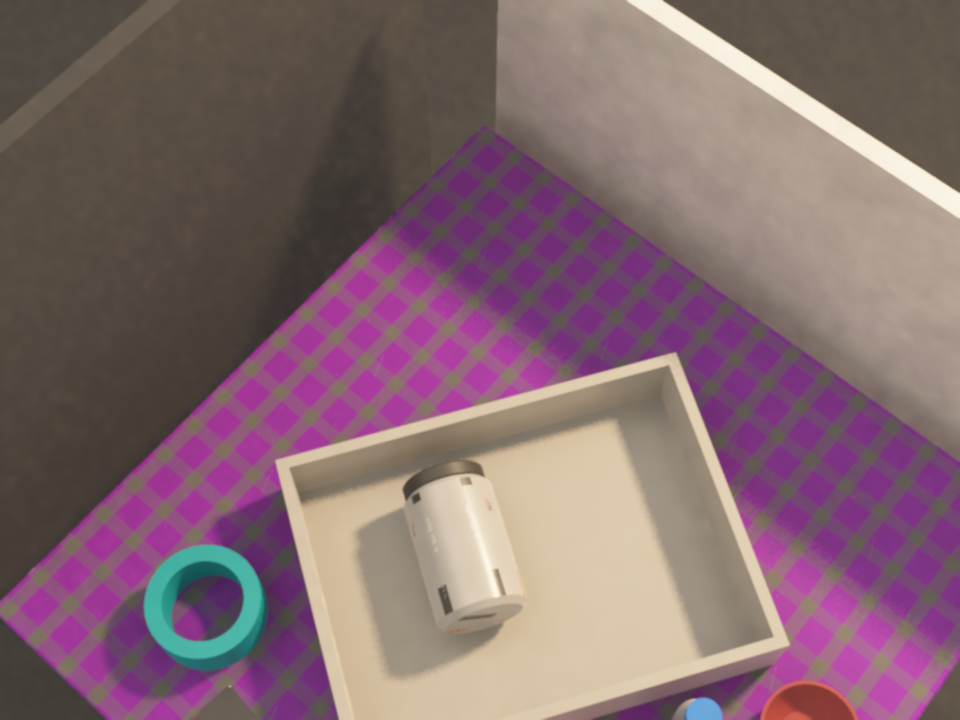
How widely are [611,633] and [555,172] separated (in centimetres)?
55.5

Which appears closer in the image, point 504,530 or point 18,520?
point 504,530

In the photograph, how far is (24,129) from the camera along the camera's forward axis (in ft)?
3.616

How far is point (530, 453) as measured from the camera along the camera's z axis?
1.403 meters

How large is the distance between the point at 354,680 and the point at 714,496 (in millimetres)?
379

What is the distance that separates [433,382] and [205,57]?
40.3cm

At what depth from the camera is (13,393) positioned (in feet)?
4.338

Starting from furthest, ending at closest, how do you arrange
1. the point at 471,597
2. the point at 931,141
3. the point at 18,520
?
the point at 931,141 > the point at 18,520 > the point at 471,597

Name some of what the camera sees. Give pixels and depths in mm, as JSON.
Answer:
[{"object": "jar", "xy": [462, 547], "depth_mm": 1272}]

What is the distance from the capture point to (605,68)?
1.385 metres

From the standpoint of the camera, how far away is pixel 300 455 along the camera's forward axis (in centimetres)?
132.5

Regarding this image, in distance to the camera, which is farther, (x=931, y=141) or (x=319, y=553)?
(x=931, y=141)

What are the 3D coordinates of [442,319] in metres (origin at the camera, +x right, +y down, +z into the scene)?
(-0.039, -0.042, 1.469)

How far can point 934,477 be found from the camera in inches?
54.94

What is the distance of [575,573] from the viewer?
1351 millimetres

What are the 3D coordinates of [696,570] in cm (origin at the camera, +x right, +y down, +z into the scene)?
(20.8, 20.3, 135.2)

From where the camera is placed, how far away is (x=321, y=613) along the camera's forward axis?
4.136 ft

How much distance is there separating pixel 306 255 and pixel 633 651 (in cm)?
62.1
